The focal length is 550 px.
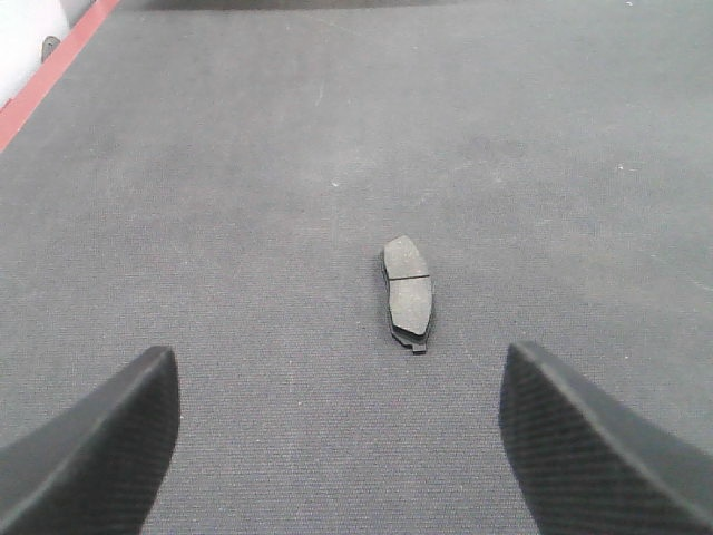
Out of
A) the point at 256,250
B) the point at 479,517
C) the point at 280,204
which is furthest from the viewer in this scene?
the point at 280,204

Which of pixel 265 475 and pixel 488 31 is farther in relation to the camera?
pixel 488 31

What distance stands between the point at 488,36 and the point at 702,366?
533 mm

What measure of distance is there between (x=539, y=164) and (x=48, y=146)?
530 millimetres

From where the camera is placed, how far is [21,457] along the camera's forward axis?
7.6 centimetres

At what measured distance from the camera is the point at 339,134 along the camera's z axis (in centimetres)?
61.4

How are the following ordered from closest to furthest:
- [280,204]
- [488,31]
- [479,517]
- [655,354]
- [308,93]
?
[479,517]
[655,354]
[280,204]
[308,93]
[488,31]

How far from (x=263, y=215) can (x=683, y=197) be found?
0.387 m

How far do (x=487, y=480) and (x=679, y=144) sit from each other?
420mm

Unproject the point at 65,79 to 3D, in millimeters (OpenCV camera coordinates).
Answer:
(-366, -214, 732)

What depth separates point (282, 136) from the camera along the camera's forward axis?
616 mm

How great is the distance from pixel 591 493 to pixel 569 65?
2.339 feet

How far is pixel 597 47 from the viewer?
0.725 meters

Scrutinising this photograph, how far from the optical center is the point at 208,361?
1.338ft

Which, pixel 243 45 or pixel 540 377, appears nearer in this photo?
pixel 540 377

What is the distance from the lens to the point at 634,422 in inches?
3.52

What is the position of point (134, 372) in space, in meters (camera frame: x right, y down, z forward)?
(-0.040, 0.025, 0.106)

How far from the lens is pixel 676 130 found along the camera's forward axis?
1.911 feet

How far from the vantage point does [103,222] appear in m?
0.523

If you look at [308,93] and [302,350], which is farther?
[308,93]

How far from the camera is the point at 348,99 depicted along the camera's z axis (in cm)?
66.6

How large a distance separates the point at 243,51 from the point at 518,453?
753 mm

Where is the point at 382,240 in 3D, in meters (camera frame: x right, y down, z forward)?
(0.035, -0.001, 0.490)
